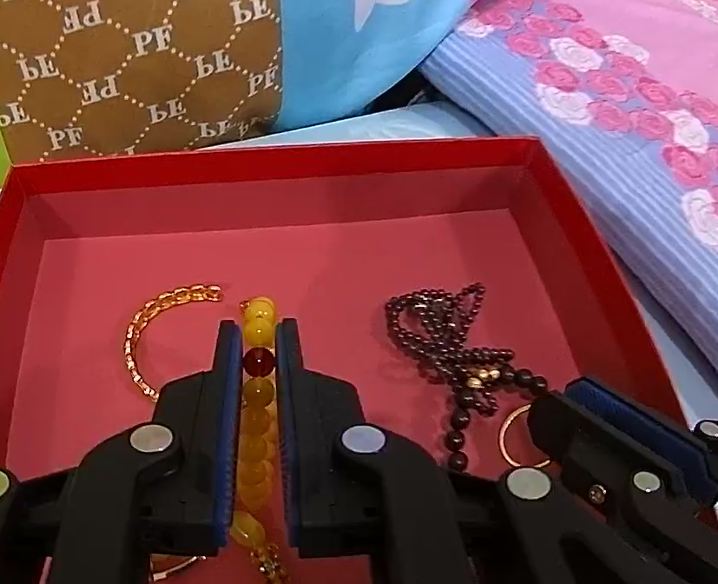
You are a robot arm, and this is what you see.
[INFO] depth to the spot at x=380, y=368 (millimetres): 216
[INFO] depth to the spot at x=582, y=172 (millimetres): 251
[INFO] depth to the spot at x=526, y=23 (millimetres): 324
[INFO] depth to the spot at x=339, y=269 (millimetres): 239
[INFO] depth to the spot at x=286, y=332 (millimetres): 115
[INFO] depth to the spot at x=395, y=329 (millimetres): 221
